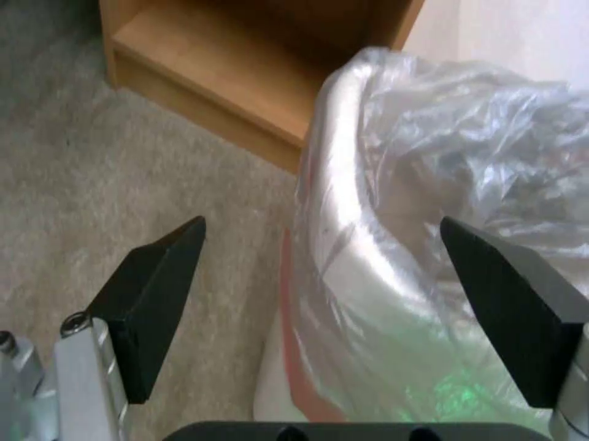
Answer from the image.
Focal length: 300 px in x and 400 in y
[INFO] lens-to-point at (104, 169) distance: 41.9 centimetres
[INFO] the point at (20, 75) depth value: 43.1 centimetres
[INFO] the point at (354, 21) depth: 63.6 centimetres
